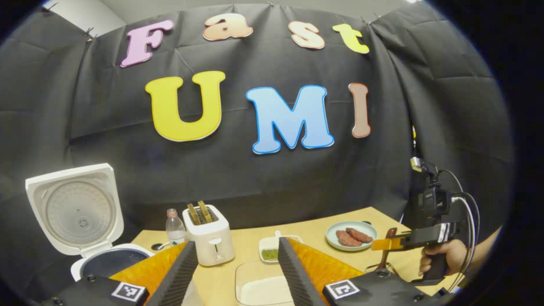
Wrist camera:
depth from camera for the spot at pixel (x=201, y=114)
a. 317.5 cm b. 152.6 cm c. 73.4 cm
c

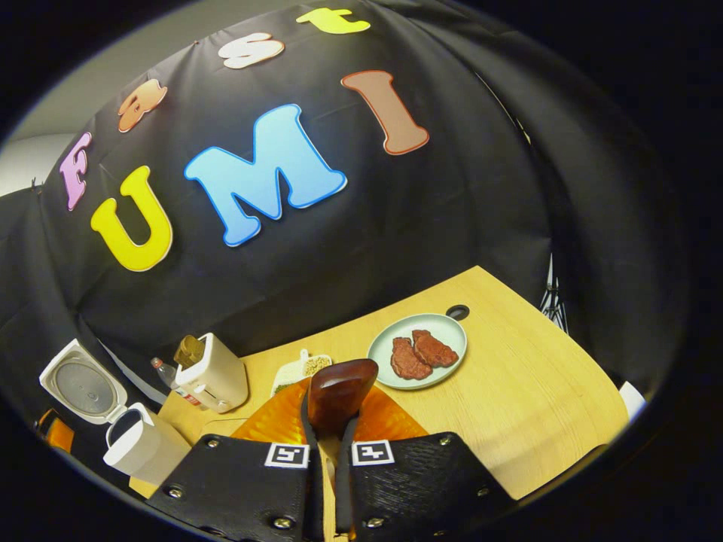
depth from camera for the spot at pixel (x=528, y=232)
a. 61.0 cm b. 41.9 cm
a

